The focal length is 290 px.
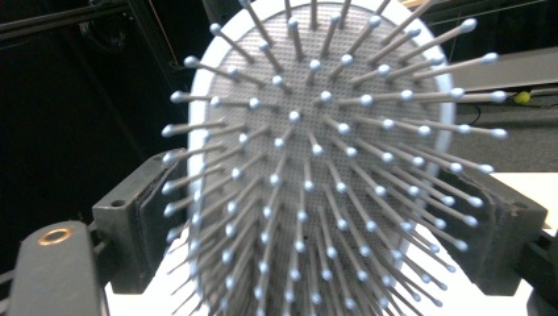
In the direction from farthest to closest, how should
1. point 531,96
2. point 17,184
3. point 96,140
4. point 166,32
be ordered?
point 531,96 > point 166,32 > point 96,140 > point 17,184

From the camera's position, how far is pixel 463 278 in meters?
0.214

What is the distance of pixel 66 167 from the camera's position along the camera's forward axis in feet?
3.252

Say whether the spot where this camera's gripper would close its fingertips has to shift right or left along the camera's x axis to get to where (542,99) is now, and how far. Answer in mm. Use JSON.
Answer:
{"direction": "right", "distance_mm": 1438}

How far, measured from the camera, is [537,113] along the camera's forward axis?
4.813ft

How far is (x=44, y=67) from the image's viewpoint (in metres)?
0.957

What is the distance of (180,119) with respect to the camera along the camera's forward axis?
1.399 m

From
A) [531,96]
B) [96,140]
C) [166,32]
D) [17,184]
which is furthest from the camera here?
[531,96]

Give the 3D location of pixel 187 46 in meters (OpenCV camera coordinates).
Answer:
(-0.414, -0.506, 1.298)

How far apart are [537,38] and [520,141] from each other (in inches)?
17.78

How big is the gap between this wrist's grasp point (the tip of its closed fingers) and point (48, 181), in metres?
1.133

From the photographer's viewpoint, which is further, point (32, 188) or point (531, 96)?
point (531, 96)

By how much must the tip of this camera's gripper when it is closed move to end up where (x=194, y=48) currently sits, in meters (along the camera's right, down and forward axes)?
(-0.393, -0.506, 1.186)

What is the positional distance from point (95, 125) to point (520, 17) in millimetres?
1823

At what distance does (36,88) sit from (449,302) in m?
1.219

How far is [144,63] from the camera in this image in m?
1.281

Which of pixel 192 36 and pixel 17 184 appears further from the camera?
pixel 192 36

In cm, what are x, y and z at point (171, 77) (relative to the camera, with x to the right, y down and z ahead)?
(-48.1, -36.4, 128.6)

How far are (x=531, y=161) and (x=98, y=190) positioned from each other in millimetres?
1777

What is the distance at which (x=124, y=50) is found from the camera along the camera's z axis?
1213mm

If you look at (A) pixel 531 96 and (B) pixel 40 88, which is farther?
(A) pixel 531 96

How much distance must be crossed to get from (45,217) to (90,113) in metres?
0.398

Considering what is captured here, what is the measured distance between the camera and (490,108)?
163.4 centimetres

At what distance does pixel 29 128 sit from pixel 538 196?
123.2cm

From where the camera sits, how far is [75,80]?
104.3cm

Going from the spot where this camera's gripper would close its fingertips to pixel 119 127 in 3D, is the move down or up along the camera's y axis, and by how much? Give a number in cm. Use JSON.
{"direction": "up", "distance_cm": 13.4}

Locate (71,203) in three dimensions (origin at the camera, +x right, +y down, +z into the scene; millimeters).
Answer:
(-725, 160, 995)
